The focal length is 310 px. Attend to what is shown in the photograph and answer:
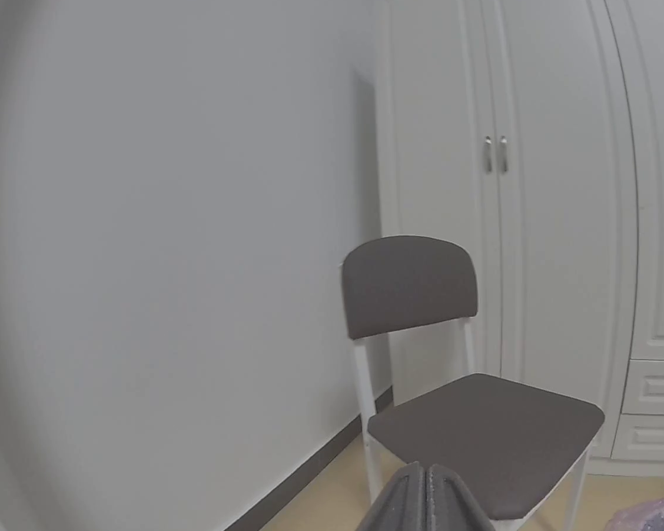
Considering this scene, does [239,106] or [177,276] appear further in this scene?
[239,106]

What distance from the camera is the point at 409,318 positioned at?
0.645 metres

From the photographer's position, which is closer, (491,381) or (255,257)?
(491,381)

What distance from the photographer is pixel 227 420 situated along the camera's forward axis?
0.755 m

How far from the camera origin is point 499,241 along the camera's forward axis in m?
0.803

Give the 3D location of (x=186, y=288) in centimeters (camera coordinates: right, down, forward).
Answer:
(-34.5, 4.5, 72.0)

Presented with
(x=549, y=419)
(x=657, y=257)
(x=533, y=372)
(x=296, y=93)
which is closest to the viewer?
(x=549, y=419)

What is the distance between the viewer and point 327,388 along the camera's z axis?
43.12 inches

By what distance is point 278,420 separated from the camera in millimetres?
895

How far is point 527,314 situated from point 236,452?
0.923 meters

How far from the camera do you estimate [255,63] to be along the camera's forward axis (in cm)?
88.2

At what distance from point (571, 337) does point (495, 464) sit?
0.562 metres

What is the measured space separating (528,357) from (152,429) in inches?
40.01

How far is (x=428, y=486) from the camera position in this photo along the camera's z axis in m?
0.070

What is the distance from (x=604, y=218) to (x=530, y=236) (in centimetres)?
22.0

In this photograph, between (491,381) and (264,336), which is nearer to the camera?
(491,381)

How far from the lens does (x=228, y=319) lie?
803 millimetres

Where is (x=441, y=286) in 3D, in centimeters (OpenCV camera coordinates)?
(25.7, 4.8, 69.1)

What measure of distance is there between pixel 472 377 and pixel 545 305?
1.032 ft

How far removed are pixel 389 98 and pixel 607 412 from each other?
1.261 metres

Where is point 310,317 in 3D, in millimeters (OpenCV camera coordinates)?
(-77, 174, 1059)

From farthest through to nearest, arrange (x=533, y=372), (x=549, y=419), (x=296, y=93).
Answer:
(x=296, y=93) → (x=533, y=372) → (x=549, y=419)

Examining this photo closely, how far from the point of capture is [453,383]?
0.673m
